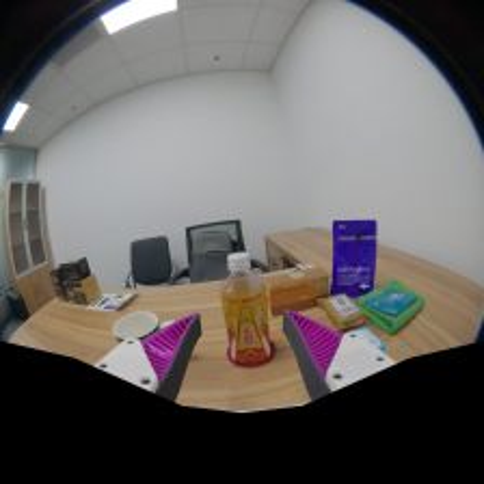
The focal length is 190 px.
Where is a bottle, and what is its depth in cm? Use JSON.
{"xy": [245, 301], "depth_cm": 23.2}
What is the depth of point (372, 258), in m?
0.383
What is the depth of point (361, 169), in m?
0.861
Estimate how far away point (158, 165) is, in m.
1.498
